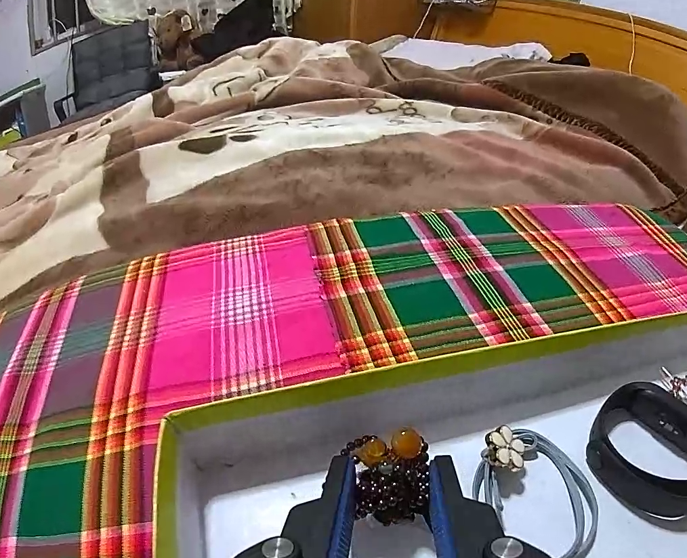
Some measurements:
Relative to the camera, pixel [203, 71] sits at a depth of 112.2 cm.
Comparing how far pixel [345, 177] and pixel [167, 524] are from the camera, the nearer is pixel [167, 524].
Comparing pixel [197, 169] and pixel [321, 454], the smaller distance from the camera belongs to pixel [321, 454].
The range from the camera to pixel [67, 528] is 11.6 cm.
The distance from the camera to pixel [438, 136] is 65.9 cm.
